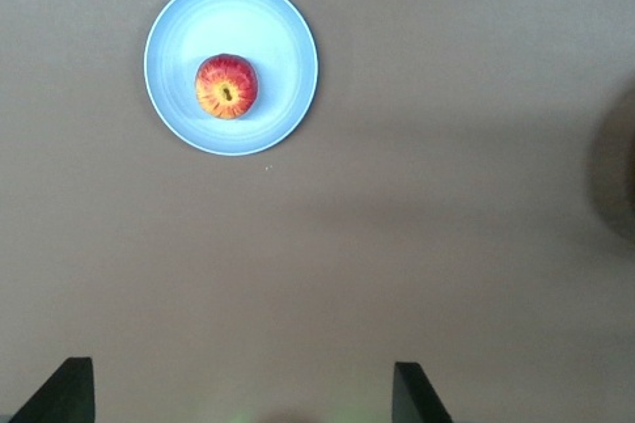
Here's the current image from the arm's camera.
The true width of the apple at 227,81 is 6.7 cm.
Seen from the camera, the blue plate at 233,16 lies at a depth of 58.3 cm.
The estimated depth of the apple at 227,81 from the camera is 54.7 cm.
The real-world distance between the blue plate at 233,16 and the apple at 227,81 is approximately 9.2 cm.
